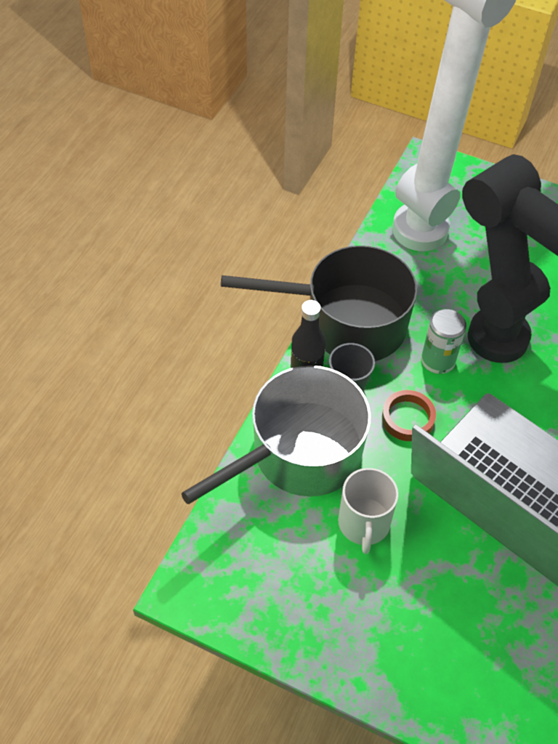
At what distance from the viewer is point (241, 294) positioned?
108.49 inches

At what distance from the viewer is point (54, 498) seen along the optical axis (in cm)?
236.6

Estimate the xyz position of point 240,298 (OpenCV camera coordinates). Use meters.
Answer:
(-0.112, -0.217, 2.748)

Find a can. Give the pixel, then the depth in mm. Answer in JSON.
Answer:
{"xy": [443, 341], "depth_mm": 1690}

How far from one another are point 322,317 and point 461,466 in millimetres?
432

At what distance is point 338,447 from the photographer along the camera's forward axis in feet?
5.503

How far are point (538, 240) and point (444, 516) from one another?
0.495 meters

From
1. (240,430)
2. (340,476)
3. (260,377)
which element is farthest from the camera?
(260,377)

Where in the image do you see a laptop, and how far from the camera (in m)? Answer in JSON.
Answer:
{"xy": [508, 465], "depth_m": 1.652}

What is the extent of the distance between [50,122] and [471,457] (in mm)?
2125

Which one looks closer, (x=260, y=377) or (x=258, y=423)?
(x=258, y=423)

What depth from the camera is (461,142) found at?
10.337 feet

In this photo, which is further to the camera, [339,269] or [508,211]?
[339,269]

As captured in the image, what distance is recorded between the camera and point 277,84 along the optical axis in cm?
330.3

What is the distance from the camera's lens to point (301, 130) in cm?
277.4

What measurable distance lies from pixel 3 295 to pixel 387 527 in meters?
1.617

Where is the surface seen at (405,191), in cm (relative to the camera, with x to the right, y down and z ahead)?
(25.4, -36.3, 188.0)

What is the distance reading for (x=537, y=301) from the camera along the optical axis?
5.545ft

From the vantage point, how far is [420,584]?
60.50 inches
